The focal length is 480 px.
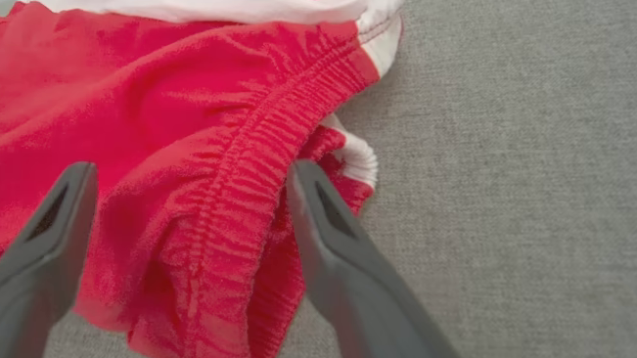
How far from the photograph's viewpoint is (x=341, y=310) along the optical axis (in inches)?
3.17

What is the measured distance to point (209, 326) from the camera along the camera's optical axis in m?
0.112

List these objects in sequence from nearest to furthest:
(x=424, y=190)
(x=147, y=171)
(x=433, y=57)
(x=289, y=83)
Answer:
1. (x=147, y=171)
2. (x=289, y=83)
3. (x=424, y=190)
4. (x=433, y=57)

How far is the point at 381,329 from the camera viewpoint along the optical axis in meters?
0.074

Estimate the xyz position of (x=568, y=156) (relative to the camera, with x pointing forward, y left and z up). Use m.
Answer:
(0.157, -0.070, 0.007)

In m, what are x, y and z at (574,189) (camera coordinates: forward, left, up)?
(0.150, -0.069, -0.002)

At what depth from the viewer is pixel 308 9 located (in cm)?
14.8

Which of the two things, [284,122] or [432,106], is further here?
[432,106]

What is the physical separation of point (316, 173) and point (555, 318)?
2.80 inches

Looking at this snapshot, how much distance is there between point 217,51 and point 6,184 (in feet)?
0.248

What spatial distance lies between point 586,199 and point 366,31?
2.95 inches

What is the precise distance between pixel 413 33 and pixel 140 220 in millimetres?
137

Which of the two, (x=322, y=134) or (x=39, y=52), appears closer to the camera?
(x=322, y=134)

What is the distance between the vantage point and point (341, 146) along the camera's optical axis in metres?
0.142

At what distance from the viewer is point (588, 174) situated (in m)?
0.153

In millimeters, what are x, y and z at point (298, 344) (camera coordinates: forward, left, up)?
(135, 6, -44)

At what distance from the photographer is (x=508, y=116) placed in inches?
6.63

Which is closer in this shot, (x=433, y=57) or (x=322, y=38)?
(x=322, y=38)

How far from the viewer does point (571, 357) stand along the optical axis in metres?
0.127

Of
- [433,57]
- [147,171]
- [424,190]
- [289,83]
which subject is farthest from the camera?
[433,57]

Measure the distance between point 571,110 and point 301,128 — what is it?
9.1 centimetres

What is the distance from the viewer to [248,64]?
0.137 m
